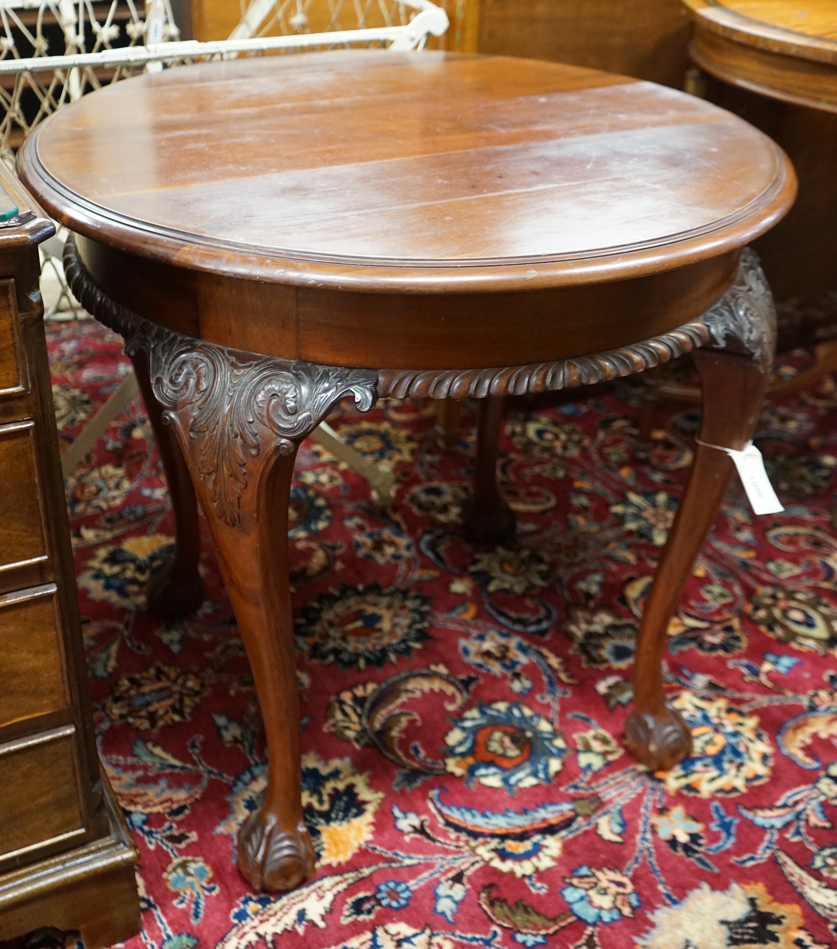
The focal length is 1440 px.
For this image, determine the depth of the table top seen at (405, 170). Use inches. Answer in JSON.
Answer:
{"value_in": 64.0}
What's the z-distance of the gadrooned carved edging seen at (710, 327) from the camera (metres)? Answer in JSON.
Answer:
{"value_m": 1.618}
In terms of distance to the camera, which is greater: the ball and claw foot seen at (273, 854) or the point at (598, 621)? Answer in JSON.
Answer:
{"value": "point at (598, 621)"}
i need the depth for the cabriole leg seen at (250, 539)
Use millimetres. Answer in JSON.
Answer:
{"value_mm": 1539}
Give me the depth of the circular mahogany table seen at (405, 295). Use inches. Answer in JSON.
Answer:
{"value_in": 56.2}
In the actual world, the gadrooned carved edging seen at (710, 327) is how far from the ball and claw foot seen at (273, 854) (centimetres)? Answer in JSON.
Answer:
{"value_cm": 80.7}
